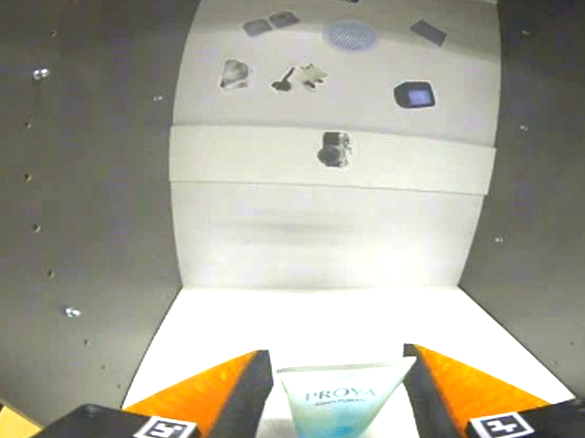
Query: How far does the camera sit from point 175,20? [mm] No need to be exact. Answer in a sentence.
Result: It's about 286 mm away.
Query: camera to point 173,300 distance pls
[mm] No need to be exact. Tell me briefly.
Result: 377 mm or so.
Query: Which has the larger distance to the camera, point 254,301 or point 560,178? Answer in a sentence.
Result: It's point 254,301.
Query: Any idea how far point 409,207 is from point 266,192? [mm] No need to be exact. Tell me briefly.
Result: Estimated: 175 mm.
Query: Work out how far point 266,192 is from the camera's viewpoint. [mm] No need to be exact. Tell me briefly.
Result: Estimated at 395 mm.
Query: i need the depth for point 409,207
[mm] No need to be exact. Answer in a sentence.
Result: I'd estimate 408 mm.
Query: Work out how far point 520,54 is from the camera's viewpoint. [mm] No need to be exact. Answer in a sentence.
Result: Point 520,54 sits about 300 mm away.
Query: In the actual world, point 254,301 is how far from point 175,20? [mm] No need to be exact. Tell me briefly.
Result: 372 mm
